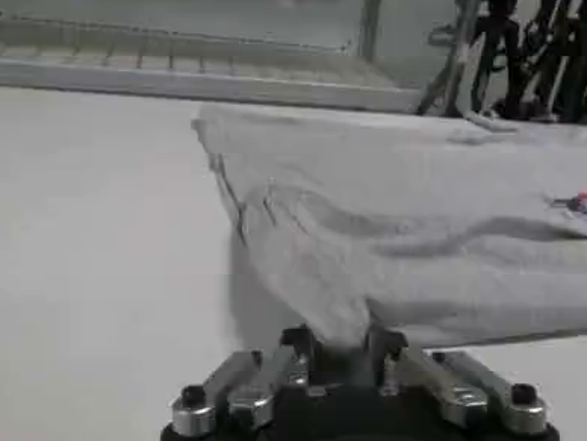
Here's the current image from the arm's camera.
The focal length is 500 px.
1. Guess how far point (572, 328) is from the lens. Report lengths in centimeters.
approximately 26.2 cm
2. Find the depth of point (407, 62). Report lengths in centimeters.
approximately 131.8 cm
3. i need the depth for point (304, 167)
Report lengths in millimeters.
approximately 417 mm
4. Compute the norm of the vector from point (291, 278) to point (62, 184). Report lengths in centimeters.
approximately 18.4 cm
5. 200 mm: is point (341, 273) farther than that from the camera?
yep
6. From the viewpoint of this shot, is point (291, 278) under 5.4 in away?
nope
